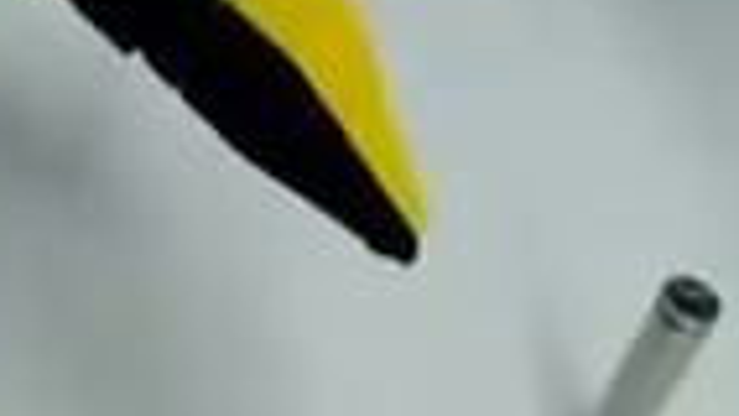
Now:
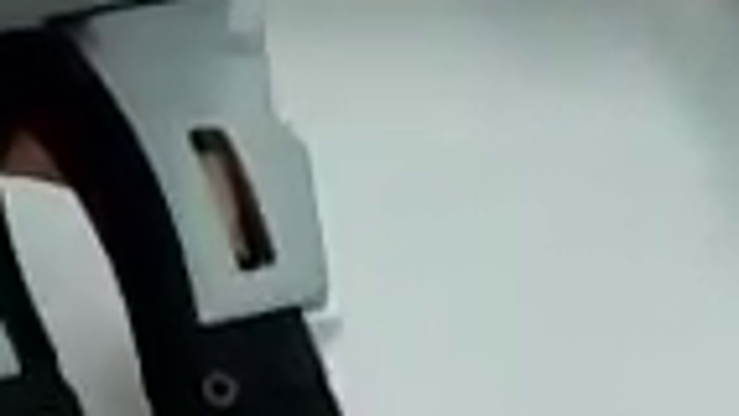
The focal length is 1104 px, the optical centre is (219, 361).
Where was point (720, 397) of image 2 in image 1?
[590, 150]
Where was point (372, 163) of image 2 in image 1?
out of view
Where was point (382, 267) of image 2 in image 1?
hidden
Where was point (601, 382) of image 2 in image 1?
[457, 131]
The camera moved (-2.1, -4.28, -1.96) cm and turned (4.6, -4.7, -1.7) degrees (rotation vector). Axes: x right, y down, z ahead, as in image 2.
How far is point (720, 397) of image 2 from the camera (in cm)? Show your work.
Match in image 1: (590, 150)
Lens distortion: too large to triangulate
Depth by eye ≈ 30.4 cm
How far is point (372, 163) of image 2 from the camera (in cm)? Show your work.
Match in image 1: out of view, so can't triangulate
Depth by eye ≈ 37.0 cm
